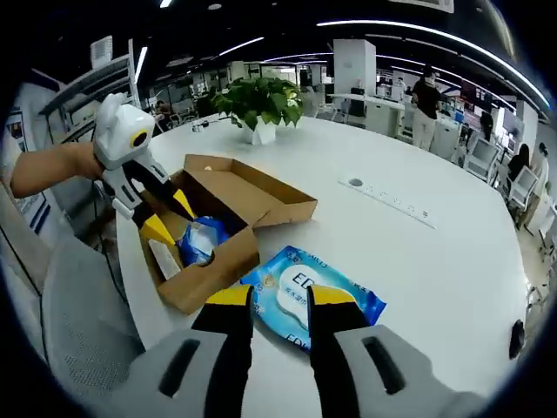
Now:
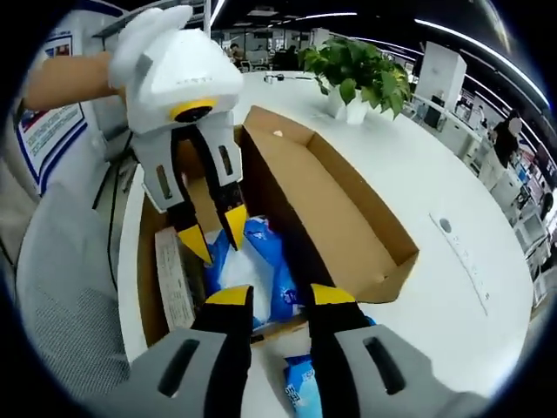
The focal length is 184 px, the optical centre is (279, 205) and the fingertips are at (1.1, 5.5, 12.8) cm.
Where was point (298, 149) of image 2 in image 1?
[225, 174]
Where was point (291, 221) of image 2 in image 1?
[225, 211]
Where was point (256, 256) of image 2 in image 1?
[209, 233]
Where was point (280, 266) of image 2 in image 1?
[222, 233]
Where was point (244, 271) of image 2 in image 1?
[204, 243]
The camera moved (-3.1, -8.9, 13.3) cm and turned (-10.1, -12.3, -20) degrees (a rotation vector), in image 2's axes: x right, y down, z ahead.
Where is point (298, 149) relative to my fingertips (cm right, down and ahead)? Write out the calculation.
In image 1: (225, 174)
Lens distortion: too large to triangulate
Depth by eye ≈ 33.5 cm
Right of the camera ≈ 3.7 cm
Down from the camera ≈ -10.7 cm
Offset = (right, down, depth) - fingertips = (3.7, -10.7, 33.5) - (1.1, 5.5, 12.8) = (2.6, -16.2, 20.7) cm
Would closing now pinch that exact spot? no
